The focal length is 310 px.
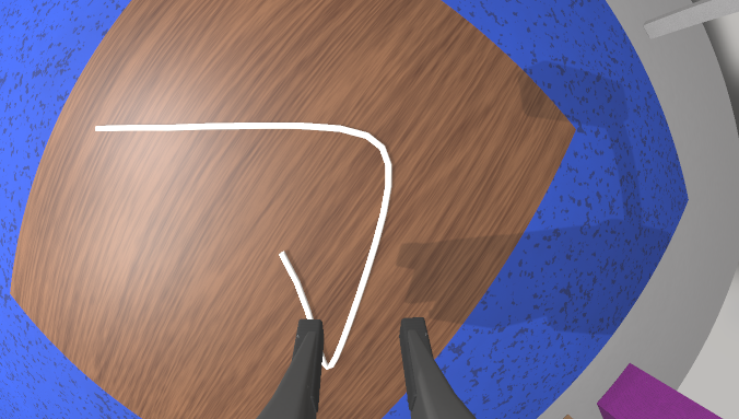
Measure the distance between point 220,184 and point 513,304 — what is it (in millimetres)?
199

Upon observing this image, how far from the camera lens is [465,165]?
173 millimetres

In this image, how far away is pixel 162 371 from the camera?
15.3cm

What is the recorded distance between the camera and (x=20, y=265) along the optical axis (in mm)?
123

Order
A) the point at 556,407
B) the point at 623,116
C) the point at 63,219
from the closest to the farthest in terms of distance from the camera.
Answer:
the point at 63,219 → the point at 623,116 → the point at 556,407

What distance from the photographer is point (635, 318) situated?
1.448 metres

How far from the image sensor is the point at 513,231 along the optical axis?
183 millimetres

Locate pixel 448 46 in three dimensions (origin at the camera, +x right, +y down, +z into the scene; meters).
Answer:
(0.049, -0.099, 0.164)

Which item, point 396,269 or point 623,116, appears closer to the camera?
point 396,269

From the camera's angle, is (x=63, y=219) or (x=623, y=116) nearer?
(x=63, y=219)

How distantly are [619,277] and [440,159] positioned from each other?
21.2cm

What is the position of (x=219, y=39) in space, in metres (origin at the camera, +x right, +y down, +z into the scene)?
(-0.085, -0.097, 0.142)

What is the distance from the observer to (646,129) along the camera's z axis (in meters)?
0.204

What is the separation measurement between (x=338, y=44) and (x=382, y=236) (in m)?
0.111

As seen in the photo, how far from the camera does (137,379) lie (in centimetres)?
14.9

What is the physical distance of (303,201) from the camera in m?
0.159

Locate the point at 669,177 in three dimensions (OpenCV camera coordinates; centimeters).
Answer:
(32.5, -3.4, 21.8)

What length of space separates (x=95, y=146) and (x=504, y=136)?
0.257 metres

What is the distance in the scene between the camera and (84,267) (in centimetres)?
13.7

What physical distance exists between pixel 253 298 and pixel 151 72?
147 millimetres

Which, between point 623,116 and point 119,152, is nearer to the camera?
point 119,152

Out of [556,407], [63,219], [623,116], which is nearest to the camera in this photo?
[63,219]

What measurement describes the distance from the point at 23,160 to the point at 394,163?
10.73 inches
